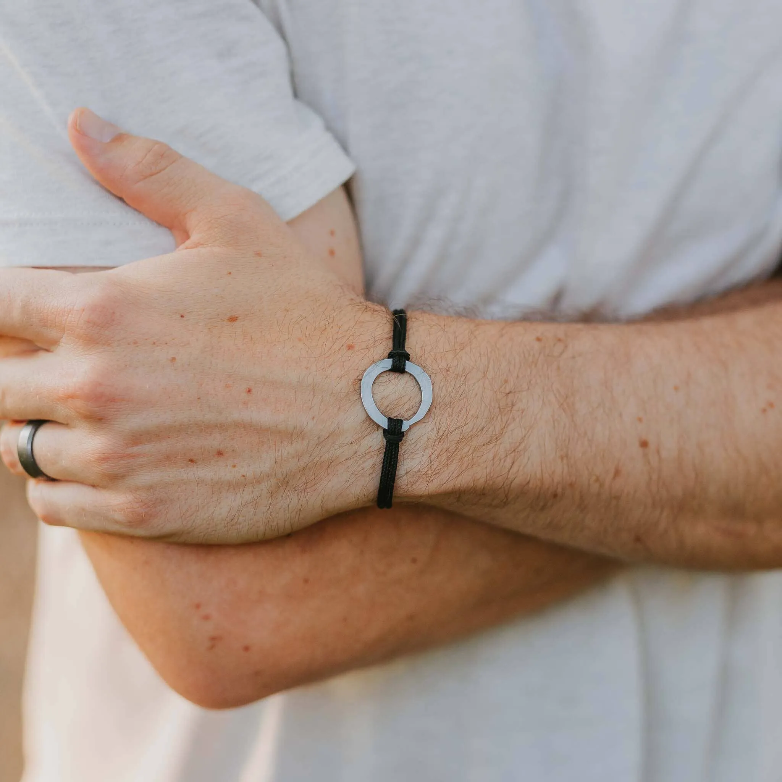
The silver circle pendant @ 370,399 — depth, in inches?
~13.2 in
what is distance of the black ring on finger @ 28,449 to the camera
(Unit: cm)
~34.1 cm
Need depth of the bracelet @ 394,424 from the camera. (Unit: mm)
~334 mm
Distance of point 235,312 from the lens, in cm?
~33.4 cm
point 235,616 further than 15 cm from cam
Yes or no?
yes
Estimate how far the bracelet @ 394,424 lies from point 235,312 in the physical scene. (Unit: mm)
~63 mm
